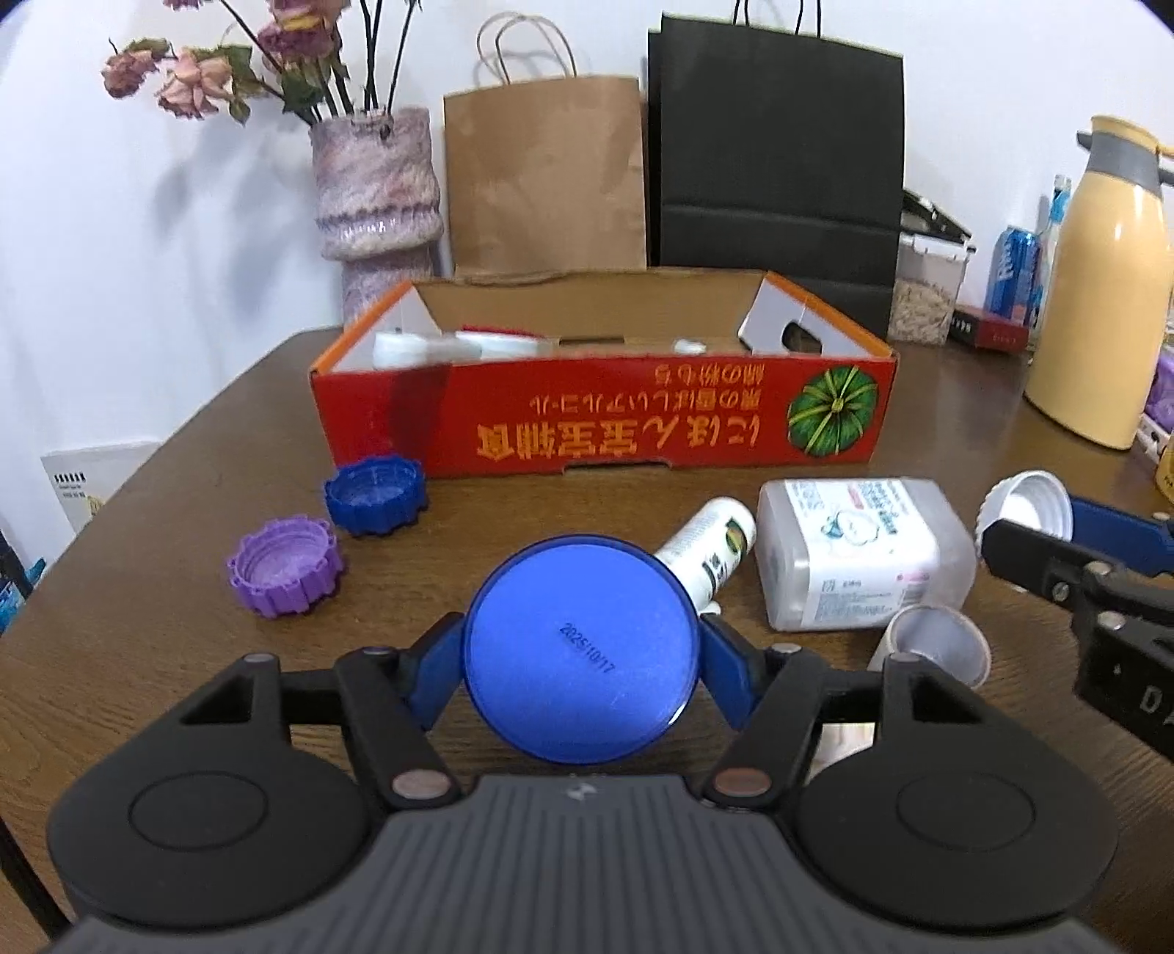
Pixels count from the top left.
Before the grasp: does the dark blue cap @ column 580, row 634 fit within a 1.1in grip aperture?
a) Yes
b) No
b

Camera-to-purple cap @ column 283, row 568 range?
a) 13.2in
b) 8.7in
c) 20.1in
b

